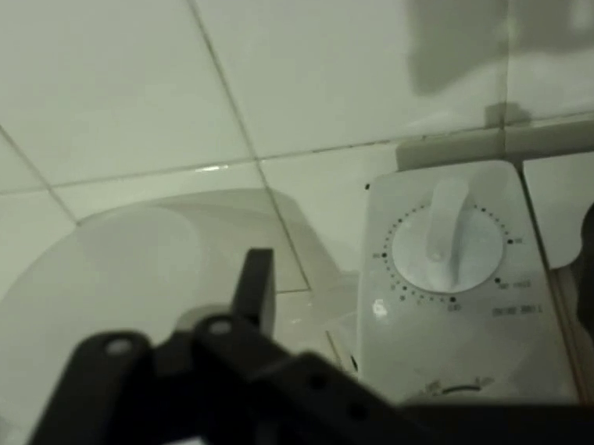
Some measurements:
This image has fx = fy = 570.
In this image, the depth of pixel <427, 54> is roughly 8.7 inches.
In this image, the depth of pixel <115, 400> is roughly 3.8 inches.
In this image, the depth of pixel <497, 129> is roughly 9.7 inches.
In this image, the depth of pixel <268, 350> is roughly 4.2 inches.
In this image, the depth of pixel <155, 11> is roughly 8.6 inches.
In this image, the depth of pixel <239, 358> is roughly 4.2 inches.
